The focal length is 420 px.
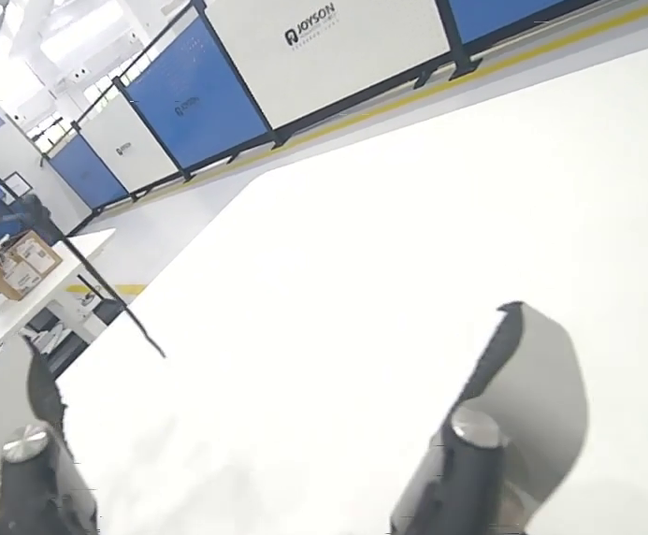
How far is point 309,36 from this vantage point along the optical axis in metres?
2.275

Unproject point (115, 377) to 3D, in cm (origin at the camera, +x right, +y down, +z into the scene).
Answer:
(-23.1, 12.2, 42.4)

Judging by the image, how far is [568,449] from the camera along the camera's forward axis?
78 mm

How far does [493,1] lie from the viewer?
190.6 cm

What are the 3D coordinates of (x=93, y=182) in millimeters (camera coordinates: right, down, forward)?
(-2224, -794, 3846)

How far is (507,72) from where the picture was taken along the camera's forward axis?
6.188ft

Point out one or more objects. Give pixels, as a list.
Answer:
- tie [121, 306]

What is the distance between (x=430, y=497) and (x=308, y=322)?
0.877 feet

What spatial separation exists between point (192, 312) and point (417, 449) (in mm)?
307

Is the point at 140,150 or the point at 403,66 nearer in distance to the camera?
the point at 403,66

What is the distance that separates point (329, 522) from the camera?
0.659 feet

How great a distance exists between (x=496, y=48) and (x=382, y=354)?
2.199 metres

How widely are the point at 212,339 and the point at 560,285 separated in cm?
28.0

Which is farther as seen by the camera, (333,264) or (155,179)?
(155,179)

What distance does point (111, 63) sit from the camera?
4.544 metres

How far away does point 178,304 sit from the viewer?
478mm

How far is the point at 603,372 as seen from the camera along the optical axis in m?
0.199
